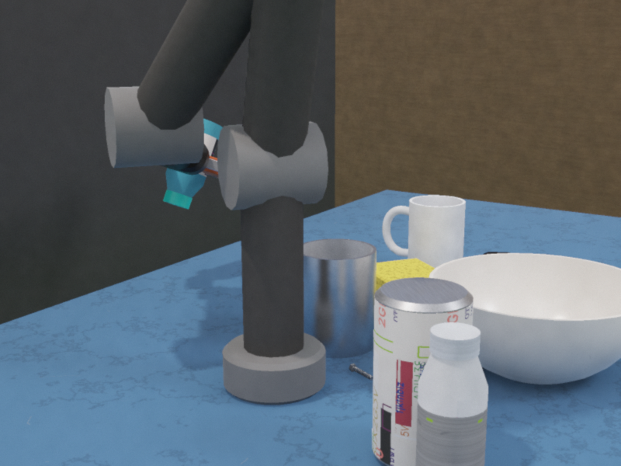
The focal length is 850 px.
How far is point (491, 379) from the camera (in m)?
0.72
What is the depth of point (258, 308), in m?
0.67
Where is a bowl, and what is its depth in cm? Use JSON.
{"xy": [544, 297], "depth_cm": 81.5}
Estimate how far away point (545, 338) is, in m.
0.65
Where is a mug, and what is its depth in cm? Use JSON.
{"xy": [430, 229], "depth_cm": 97.5}
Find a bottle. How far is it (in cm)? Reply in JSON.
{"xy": [452, 399], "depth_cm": 50.1}
